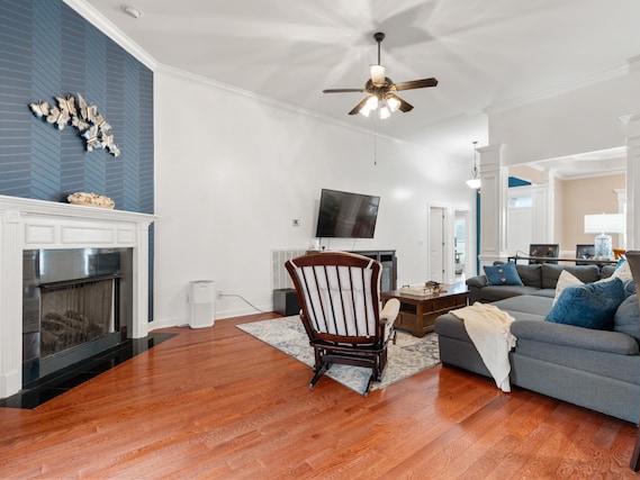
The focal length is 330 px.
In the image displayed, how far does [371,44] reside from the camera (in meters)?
3.73

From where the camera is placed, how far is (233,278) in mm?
4848

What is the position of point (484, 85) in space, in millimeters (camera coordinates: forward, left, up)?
(4632, -2331, 2184)

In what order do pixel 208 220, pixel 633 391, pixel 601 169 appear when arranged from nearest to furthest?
pixel 633 391
pixel 208 220
pixel 601 169

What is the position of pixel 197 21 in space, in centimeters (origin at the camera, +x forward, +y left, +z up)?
(334, 124, 220)

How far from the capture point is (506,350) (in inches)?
95.3

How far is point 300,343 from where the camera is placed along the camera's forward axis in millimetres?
3542

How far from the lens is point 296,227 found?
5603mm

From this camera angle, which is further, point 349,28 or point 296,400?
point 349,28

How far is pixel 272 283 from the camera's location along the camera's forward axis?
5.28m

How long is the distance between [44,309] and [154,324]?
4.86 ft

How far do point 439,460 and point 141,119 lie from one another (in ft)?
14.4

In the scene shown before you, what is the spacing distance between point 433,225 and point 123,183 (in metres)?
7.11

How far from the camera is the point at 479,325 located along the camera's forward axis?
2564mm

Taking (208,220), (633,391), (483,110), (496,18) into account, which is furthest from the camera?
(483,110)

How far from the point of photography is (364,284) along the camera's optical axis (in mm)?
2289

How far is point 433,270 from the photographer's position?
840cm

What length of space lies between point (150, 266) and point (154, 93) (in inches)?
85.8

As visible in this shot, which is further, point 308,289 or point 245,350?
point 245,350

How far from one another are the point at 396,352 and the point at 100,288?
303 cm

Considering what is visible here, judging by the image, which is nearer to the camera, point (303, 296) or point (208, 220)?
point (303, 296)

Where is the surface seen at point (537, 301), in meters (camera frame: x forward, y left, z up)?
(3.66, -2.44, -0.70)

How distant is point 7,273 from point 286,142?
157 inches
